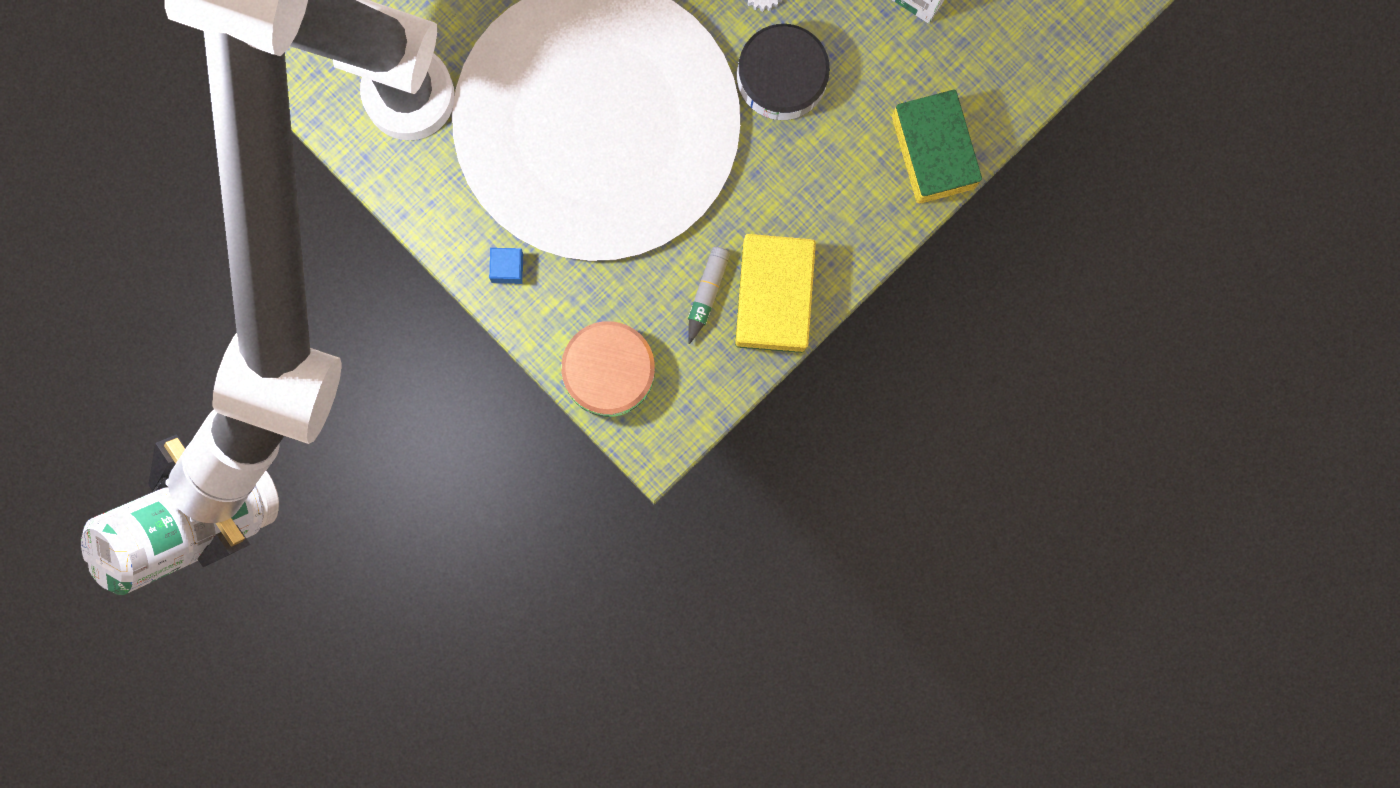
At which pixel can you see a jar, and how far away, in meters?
(161, 537), 1.409 meters

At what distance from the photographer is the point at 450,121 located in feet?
5.750

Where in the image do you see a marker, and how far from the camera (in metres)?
(707, 291), 1.723 metres

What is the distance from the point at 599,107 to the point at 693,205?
130mm

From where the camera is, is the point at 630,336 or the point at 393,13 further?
the point at 630,336

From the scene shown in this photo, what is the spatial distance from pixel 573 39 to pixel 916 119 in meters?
0.330

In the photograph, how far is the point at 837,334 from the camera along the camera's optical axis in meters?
2.371

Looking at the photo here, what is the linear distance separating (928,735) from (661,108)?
947 mm

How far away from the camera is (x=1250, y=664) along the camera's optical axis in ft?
7.675

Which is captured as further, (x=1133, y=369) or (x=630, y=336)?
(x=1133, y=369)

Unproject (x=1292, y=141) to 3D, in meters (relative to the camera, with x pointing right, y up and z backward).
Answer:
(0.765, 0.326, -2.415)

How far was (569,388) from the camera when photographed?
1.694 meters

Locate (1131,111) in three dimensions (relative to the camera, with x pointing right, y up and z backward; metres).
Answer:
(0.557, 0.364, -2.413)

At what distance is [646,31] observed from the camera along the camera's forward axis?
1757 millimetres

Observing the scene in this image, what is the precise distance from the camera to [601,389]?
1.693 metres

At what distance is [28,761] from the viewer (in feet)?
7.497

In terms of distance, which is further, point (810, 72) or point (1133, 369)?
point (1133, 369)

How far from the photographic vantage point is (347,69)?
5.191ft

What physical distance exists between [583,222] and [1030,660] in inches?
36.69
